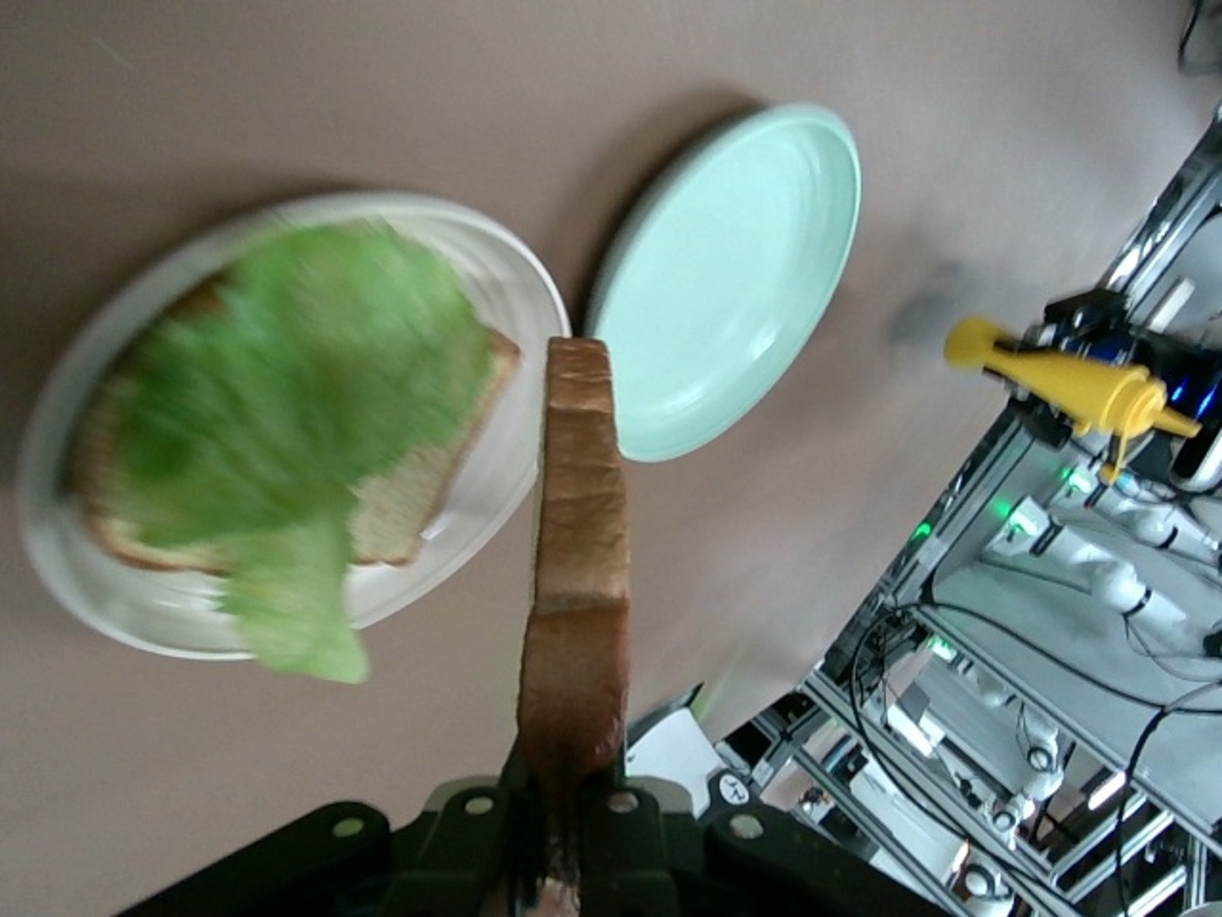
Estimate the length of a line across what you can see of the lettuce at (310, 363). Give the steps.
True span: about 12.0 cm
Edges: (227, 573), (367, 224)
Span in pixels = sqrt((367 - 227)^2 + (573 - 224)^2) = 376 px
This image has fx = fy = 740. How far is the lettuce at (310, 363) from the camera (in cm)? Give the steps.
Distance = focal length * true span / span in pixels = 740 * 12.0 / 376 = 23.6 cm
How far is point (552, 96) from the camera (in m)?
0.27
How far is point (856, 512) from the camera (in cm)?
97.0
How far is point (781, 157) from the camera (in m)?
0.37
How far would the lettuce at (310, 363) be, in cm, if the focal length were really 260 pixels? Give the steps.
Distance = focal length * true span / span in pixels = 260 * 12.0 / 376 = 8.3 cm
